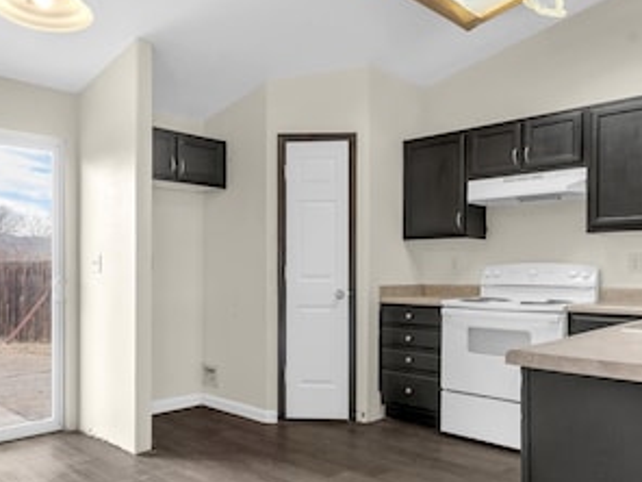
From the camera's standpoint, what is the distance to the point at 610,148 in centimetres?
378

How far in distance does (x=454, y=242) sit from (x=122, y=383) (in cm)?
284

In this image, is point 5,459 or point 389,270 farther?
point 389,270

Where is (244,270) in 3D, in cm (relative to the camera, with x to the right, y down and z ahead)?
(-69, 25, 449)

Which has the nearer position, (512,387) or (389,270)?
(512,387)

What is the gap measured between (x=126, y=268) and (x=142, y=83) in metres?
1.22

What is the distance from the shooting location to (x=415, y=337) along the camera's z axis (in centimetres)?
424

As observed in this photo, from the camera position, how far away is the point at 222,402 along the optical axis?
14.9 ft

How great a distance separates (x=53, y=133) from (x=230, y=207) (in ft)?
5.06

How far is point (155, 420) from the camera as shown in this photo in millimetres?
4166

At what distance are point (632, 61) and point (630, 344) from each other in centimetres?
289

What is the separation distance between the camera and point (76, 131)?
3982 mm

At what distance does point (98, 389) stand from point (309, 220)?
2057 mm

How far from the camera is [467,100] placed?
466 centimetres

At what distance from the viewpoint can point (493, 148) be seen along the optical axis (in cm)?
423

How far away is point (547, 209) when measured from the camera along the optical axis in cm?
431

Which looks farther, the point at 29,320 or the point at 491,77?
the point at 491,77

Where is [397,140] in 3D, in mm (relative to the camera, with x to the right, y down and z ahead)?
(577, -817, 4637)

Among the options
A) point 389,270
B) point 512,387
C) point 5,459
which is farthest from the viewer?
point 389,270

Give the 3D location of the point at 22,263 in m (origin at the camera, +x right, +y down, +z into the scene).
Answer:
(-2.22, 0.17, 3.70)

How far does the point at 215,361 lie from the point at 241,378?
14.1 inches

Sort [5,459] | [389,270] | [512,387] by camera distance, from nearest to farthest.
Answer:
[5,459], [512,387], [389,270]

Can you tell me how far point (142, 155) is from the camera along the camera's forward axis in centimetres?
345
